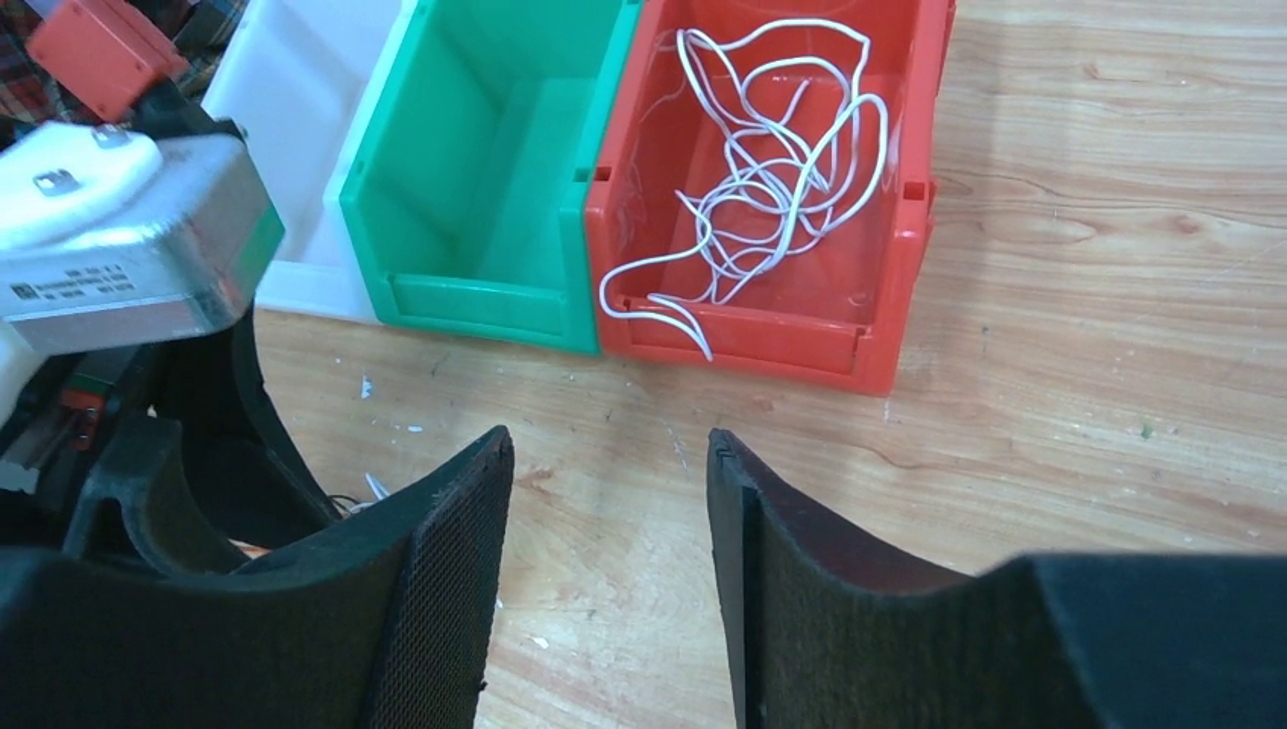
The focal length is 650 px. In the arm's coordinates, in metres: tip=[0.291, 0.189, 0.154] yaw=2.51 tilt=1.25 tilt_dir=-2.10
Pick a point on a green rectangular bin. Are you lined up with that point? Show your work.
Green rectangular bin: at (466, 186)
Where the gripper would land if lowered straight down: (719, 525)
Gap right in the picture ≈ -0.130 m
Gap up in the picture ≈ 0.184 m
Picture right, in the arm's axes = (cos(yaw), sin(yaw)) = (cos(2.51), sin(2.51)) = (-0.807, 0.590)
Picture up, in the arm's axes = (-sin(yaw), cos(yaw)) = (-0.590, -0.807)
Move = gap right · picture right + gap up · picture up = -0.130 · (-0.807, 0.590) + 0.184 · (-0.590, -0.807) = (-0.004, -0.225) m
New position = tip + move = (0.291, 0.189) + (-0.004, -0.225) = (0.287, -0.036) m
Length of the move = √((-0.004)² + (-0.225)²) = 0.225 m
Lined up (within 0.02 m)? 0.225 ≥ 0.02, so no
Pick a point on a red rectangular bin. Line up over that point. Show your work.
Red rectangular bin: at (811, 325)
Where the gripper would land if lowered straight down: (719, 525)
Gap right in the picture ≈ 0.046 m
Gap up in the picture ≈ 0.066 m
Picture right, in the arm's axes = (cos(yaw), sin(yaw)) = (cos(2.51), sin(2.51)) = (-0.807, 0.590)
Picture up, in the arm's axes = (-sin(yaw), cos(yaw)) = (-0.590, -0.807)
Move = gap right · picture right + gap up · picture up = 0.046 · (-0.807, 0.590) + 0.066 · (-0.590, -0.807) = (-0.076, -0.026) m
New position = tip + move = (0.291, 0.189) + (-0.076, -0.026) = (0.215, 0.163) m
Length of the move = √((-0.076)² + (-0.026)²) = 0.080 m
Lined up to begin with (within 0.02 m)? 0.080 ≥ 0.02, so no
